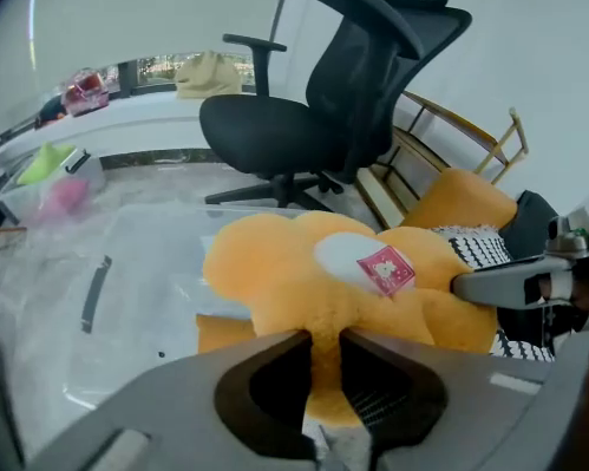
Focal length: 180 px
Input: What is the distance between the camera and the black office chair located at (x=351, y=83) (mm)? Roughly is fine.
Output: about 509 mm
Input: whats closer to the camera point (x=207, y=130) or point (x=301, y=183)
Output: point (x=207, y=130)
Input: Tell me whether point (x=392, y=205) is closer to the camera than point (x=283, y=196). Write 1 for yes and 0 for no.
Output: 0
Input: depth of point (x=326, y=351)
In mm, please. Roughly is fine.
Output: about 89 mm
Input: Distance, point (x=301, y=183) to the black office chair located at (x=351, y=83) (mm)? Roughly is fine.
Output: about 467 mm
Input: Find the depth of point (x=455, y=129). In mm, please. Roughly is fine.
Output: about 728 mm
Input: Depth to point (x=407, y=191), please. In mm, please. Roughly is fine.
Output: about 1058 mm
